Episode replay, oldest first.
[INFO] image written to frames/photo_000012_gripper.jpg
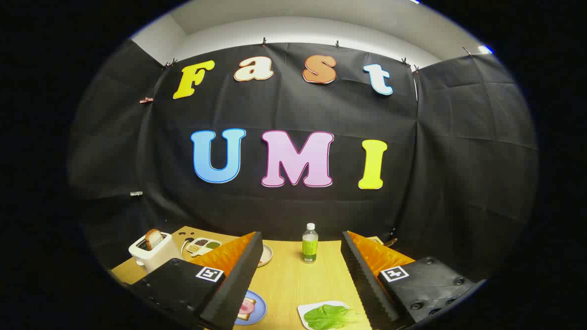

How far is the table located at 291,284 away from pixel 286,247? 27.5 centimeters
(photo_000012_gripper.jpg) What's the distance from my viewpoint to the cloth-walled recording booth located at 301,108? 81.0 centimeters
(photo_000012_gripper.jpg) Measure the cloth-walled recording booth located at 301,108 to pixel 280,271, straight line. 87.2 centimeters
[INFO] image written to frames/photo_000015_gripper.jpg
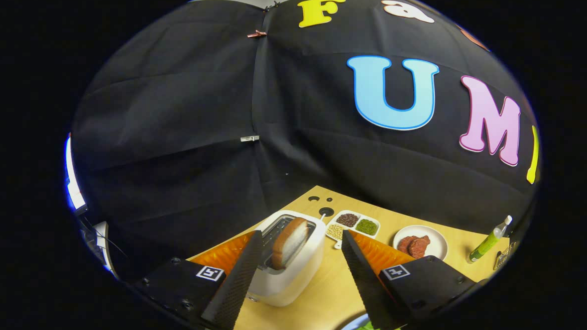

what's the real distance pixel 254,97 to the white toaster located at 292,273 79.3 centimeters
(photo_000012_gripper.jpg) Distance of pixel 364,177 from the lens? 81.9 centimeters
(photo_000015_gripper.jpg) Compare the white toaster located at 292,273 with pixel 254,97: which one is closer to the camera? the white toaster located at 292,273
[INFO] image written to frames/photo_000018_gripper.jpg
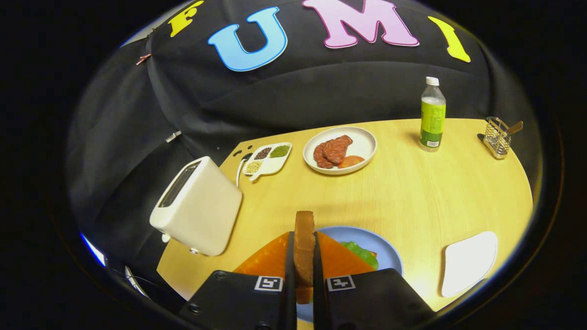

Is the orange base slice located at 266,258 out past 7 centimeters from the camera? yes
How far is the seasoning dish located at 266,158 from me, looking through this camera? 51.7 centimeters
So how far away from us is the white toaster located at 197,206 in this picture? 26.1 centimeters
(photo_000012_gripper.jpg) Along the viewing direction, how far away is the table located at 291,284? 42.1 centimeters
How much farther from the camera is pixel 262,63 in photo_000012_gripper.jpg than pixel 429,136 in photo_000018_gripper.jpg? 52.3 centimeters
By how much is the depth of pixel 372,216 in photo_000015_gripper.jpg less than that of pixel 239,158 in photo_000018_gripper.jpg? 14.6 centimeters
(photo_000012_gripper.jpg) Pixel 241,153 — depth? 80.2 centimeters
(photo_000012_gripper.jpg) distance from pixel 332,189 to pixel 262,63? 95.5 centimeters
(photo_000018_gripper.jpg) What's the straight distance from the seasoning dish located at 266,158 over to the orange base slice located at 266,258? 44.1 centimeters
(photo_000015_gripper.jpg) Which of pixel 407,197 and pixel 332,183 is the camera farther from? pixel 332,183
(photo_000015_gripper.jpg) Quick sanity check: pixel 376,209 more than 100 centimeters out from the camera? no
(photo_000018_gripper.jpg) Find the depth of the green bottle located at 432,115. 24.5 centimeters
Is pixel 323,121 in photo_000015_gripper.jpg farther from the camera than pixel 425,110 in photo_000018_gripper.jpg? yes
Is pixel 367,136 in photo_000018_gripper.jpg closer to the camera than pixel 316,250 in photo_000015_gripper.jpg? no
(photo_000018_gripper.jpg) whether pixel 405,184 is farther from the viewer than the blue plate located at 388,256 yes
